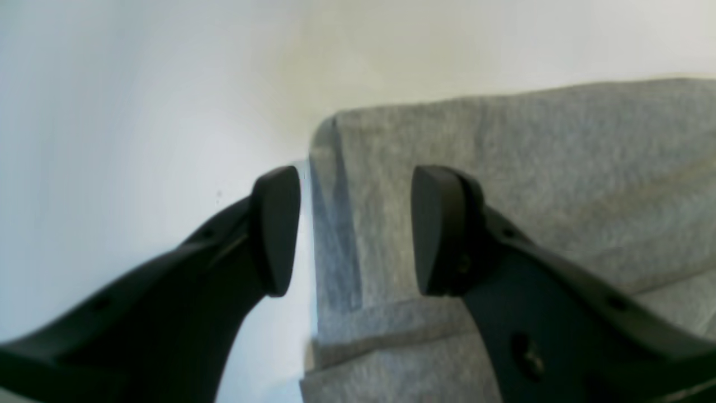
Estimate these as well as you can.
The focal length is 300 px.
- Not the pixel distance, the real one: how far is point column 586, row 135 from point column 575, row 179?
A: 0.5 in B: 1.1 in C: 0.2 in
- B
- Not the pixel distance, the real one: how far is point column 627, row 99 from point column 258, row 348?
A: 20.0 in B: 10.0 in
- B
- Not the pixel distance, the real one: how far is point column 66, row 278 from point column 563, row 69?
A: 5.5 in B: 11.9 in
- B
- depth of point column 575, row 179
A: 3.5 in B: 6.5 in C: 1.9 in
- B
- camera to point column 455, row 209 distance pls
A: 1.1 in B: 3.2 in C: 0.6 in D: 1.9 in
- B
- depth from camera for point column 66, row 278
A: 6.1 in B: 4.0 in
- A
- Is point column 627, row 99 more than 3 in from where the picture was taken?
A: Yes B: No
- A
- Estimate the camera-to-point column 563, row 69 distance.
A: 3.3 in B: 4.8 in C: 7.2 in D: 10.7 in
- C
